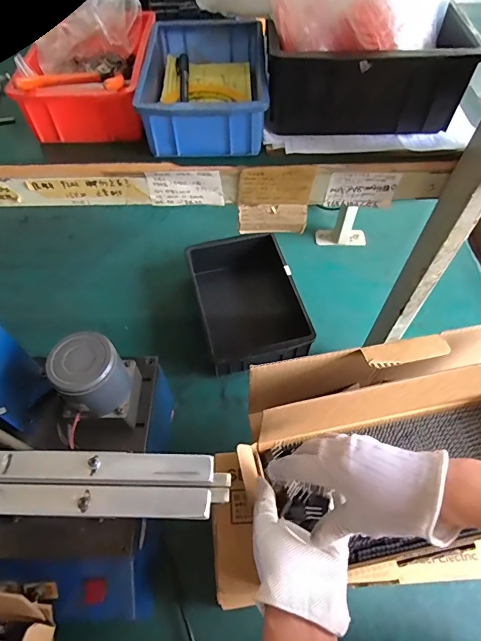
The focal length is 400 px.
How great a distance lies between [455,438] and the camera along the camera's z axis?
0.515 m

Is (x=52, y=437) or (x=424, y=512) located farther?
(x=52, y=437)

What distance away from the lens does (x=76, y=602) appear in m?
0.464

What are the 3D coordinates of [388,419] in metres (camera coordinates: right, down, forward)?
(0.193, 0.129, 0.522)

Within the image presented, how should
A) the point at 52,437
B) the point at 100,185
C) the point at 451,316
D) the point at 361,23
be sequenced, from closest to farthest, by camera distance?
the point at 361,23, the point at 100,185, the point at 52,437, the point at 451,316

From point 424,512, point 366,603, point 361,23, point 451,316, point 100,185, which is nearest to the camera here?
point 424,512

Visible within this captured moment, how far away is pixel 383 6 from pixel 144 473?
1.579 feet

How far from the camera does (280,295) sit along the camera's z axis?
34.50 inches

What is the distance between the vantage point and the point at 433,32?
1.360 feet

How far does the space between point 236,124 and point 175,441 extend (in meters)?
0.531

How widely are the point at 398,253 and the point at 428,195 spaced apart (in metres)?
0.431

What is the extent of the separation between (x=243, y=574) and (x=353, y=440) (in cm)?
23.2

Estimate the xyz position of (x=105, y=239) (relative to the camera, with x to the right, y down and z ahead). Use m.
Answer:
(-0.328, -0.198, 0.975)

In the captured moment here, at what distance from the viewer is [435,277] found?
0.513 meters

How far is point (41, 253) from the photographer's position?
3.168 ft

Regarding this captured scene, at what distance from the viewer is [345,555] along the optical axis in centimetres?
39.4

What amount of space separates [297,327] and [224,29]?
552 millimetres

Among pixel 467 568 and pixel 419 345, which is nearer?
pixel 419 345

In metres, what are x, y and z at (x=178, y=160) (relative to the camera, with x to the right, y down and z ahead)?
(-0.067, -0.174, 0.436)

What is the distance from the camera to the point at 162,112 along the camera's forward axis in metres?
0.389

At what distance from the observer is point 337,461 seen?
1.131ft

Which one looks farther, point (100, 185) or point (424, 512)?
point (100, 185)

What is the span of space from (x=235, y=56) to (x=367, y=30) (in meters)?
0.201
